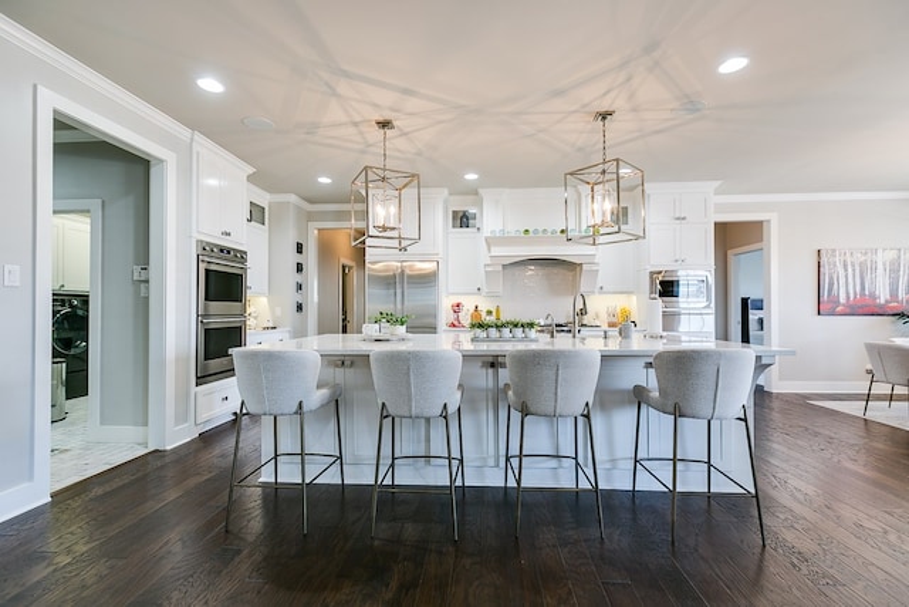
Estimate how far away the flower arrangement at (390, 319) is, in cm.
321.5
